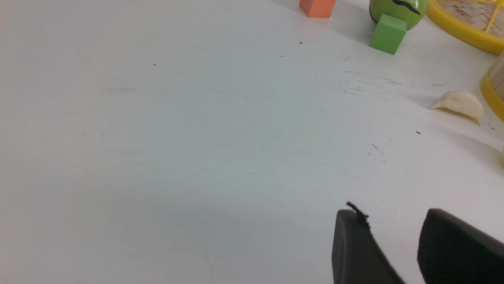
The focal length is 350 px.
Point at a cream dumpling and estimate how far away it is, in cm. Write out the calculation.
Pixel: (459, 103)
Endpoints: (440, 97), (483, 112)
Size in the image = sqrt((483 - 440)**2 + (112 - 97)**2) = 46 px
True size ~ 5.0 cm
Depth = focal length * true size / size in the image = 350 * 5.0 / 46 = 38.0 cm
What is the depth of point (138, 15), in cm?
41.7
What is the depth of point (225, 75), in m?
0.37
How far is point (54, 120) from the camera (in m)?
0.28
